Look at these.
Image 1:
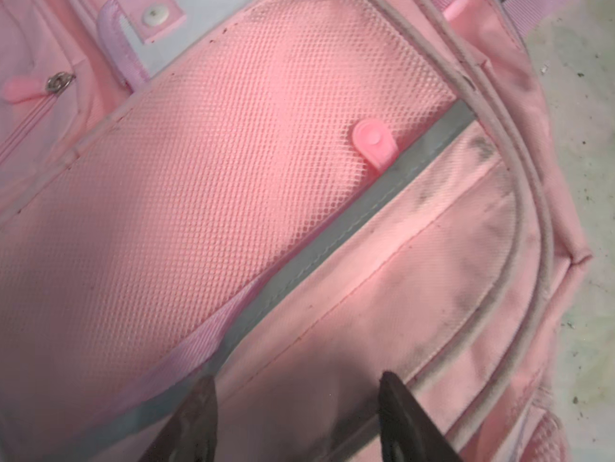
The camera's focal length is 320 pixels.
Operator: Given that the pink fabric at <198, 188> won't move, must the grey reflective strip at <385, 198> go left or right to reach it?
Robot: left
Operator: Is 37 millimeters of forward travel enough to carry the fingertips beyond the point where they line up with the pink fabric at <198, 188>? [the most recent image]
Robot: Nope
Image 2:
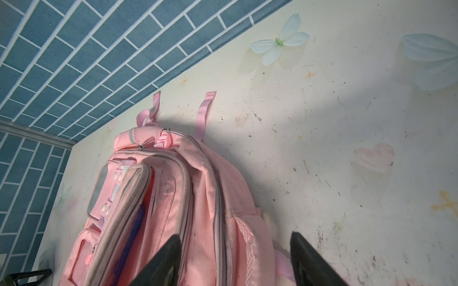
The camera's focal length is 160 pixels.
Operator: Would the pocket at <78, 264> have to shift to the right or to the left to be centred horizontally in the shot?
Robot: right
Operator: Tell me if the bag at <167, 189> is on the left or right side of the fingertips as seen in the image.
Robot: left
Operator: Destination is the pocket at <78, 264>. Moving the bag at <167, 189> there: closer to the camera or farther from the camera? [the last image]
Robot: farther
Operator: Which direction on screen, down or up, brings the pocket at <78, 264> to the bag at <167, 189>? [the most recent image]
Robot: up
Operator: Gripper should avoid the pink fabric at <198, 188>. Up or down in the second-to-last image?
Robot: down
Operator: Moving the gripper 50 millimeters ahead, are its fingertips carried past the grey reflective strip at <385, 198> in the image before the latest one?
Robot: Yep
